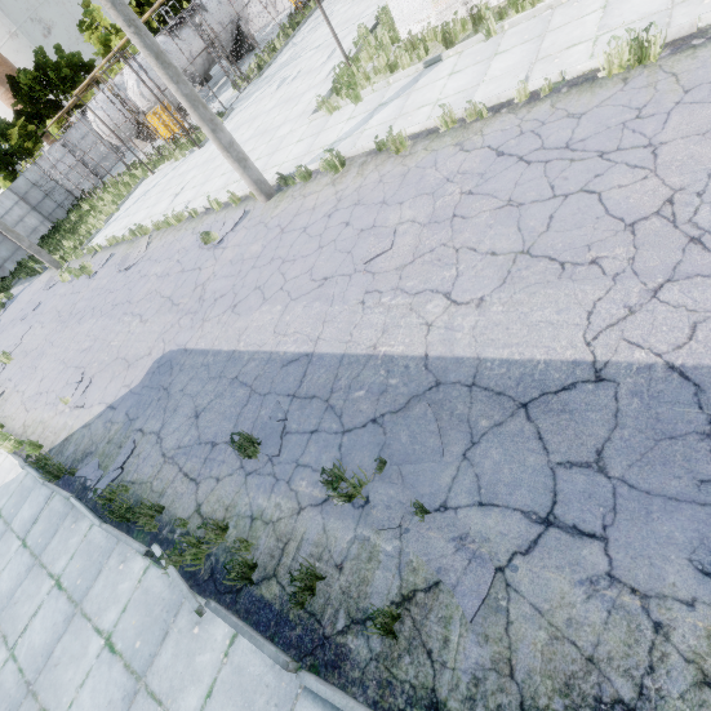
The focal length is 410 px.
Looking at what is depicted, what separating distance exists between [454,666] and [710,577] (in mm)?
1860

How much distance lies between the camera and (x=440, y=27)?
11322 mm

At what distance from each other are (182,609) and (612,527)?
4.62 meters

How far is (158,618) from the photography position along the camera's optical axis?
4.84 m

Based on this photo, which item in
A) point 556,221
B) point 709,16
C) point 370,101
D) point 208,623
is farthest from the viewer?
point 370,101

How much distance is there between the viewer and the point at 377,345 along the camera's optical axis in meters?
5.62

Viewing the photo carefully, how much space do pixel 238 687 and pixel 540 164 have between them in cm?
734

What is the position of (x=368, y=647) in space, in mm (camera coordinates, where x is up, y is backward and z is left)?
(-2515, -3463, -113)

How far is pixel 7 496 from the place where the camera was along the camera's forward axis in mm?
9119

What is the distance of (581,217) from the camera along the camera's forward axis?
5.04m

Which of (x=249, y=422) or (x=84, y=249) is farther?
(x=84, y=249)

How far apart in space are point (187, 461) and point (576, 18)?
1049cm

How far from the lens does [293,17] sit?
27561mm

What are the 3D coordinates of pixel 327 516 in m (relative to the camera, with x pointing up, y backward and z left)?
(-1.77, -4.44, 0.31)

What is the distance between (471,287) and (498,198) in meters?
1.70

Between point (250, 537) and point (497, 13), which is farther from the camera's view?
point (497, 13)

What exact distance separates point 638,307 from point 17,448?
13185mm

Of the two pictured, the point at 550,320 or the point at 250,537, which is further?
the point at 250,537

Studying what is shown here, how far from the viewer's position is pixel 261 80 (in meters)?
21.8

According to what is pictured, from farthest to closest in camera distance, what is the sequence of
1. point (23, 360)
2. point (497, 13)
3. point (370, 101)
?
point (23, 360), point (370, 101), point (497, 13)

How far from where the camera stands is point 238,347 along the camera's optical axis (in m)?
7.53

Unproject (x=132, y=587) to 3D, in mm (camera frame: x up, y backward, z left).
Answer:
(-3102, -5374, 2971)

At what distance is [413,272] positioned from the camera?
20.0 ft
